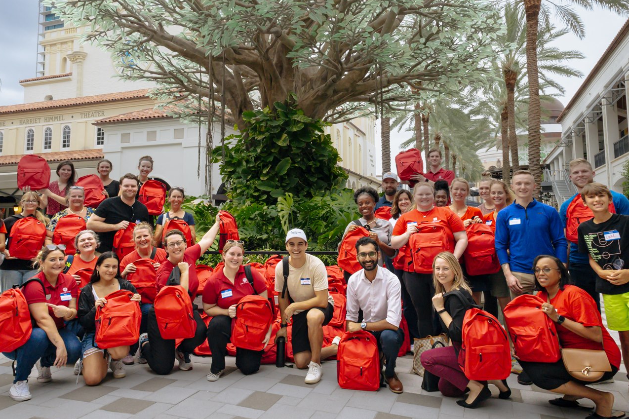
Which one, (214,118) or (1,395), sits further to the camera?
(214,118)

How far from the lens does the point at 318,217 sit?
8.16 metres

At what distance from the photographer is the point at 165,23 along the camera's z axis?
1060 centimetres

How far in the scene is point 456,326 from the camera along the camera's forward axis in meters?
4.33

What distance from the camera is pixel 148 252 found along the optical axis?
17.7 ft

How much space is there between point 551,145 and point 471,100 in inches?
1386

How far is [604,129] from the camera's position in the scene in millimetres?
28355

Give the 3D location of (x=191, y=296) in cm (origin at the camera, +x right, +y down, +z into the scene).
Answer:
(-136, 95, 542)

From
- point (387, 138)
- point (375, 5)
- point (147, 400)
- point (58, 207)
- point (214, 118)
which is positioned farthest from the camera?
point (387, 138)

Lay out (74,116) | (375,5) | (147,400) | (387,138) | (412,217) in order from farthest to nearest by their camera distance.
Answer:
(74,116) → (387,138) → (375,5) → (412,217) → (147,400)

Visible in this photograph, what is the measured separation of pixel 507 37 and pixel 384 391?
21910 millimetres

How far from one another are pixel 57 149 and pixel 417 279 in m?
35.5

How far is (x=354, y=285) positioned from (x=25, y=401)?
10.4ft

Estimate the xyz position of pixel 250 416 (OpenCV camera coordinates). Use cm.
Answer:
(-53, 167, 409)

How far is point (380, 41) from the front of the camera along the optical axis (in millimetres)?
9429

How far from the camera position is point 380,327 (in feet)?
15.9

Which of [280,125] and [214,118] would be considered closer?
[280,125]

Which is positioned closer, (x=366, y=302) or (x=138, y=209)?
(x=366, y=302)

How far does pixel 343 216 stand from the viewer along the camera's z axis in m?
8.11

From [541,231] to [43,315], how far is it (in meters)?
4.78

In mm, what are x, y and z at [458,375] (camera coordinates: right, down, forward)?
(1257, 1445, 4455)

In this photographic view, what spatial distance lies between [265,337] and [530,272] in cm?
272

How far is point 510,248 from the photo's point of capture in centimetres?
491
